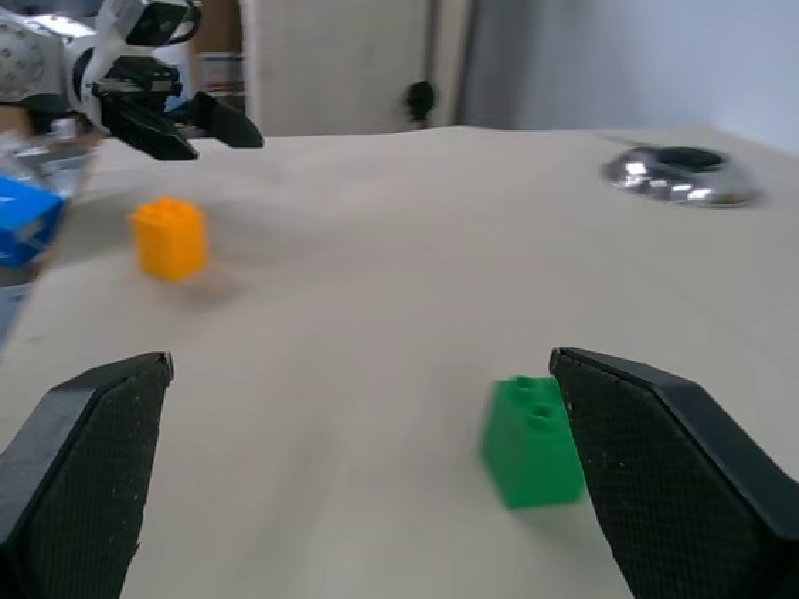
1. The arm must reach the orange-yellow brick at x=169, y=227, starting from the green cube at x=531, y=459; which direction across the image is that, right or left?
A: left B: right
A
2. Which would survive longer if the image were gradually cropped from the right: the orange-yellow brick at x=169, y=227 or the green cube at x=531, y=459?
A: the green cube B: the orange-yellow brick
B
3. Is it true that the green cube at x=531, y=459 is closer to the camera than the orange-yellow brick at x=169, y=227?
A: no B: yes
B
4. Which of the orange-yellow brick at x=169, y=227 or the green cube at x=531, y=459 would a wiper moving downward from the image's top border reach sooner?
A: the orange-yellow brick B: the green cube
A
